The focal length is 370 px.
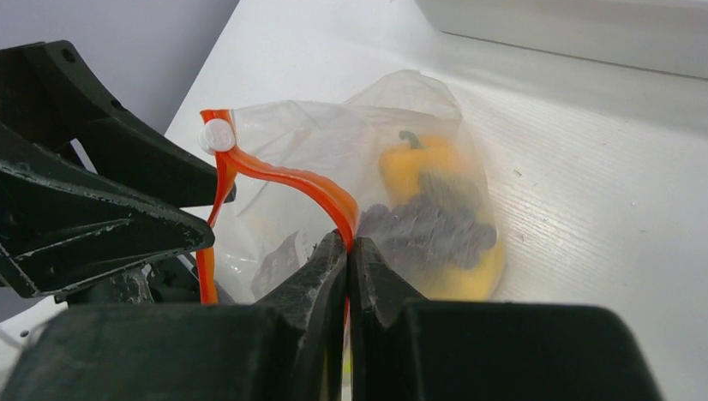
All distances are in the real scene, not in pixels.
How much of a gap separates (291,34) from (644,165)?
44.9 centimetres

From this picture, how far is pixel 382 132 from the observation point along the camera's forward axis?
14.95 inches

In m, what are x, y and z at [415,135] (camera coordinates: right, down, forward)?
(0.061, -0.065, 0.370)

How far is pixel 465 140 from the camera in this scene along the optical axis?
37.7 centimetres

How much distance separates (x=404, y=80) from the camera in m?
0.41

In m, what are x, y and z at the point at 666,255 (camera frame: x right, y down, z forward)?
(0.249, 0.044, 0.291)

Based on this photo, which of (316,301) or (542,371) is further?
(316,301)

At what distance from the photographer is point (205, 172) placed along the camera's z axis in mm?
216

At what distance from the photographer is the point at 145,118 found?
2.010ft

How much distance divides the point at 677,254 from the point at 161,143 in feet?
1.25

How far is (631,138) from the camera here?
12.49 inches

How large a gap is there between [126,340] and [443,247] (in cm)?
31.3

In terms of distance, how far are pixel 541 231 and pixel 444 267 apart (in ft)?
0.32

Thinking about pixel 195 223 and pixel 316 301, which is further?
pixel 195 223

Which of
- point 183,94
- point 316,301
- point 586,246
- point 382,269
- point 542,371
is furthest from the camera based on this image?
point 183,94

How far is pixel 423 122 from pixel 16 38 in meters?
0.51

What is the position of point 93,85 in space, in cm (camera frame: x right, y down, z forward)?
(-14.3, -6.3, 20.0)

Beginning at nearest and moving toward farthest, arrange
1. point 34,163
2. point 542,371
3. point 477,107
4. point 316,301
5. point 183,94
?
1. point 542,371
2. point 316,301
3. point 34,163
4. point 477,107
5. point 183,94

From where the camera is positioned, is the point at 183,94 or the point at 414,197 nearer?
the point at 414,197

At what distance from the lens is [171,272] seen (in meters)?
0.51

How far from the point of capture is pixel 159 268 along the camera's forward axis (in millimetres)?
514

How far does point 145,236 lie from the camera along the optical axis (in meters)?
0.17

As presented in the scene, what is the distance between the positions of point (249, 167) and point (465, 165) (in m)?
0.26
